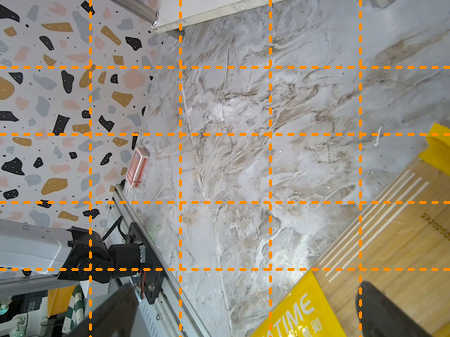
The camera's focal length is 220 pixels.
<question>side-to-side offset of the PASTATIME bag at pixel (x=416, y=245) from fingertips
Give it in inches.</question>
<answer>right 4.7</answer>
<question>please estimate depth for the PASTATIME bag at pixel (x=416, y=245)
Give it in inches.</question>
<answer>6.1</answer>
